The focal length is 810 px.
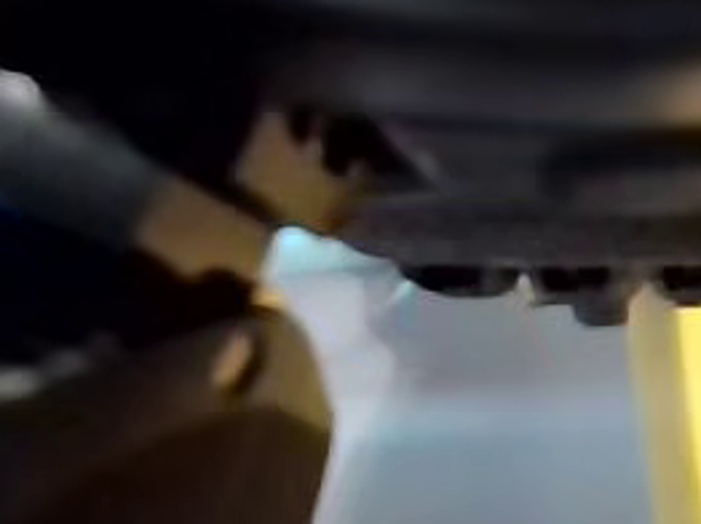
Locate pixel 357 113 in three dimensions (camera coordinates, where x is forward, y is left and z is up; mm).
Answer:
(58, -1, 10)

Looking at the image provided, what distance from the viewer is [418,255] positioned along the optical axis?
77 millimetres

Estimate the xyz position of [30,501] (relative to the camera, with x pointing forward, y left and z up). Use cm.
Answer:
(4.8, 1.7, -1.3)

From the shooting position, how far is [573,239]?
2.66 inches

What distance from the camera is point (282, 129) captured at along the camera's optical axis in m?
0.06

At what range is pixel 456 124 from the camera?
0.185 feet

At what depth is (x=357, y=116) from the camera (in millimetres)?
58

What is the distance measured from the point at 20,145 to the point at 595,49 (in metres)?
0.04

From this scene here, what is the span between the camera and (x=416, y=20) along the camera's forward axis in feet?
0.18

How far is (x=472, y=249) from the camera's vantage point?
0.237 feet

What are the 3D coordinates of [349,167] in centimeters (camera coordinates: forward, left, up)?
(6.2, 0.0, 0.7)

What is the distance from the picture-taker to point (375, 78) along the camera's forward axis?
0.06 meters

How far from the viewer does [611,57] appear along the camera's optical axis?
0.05 metres
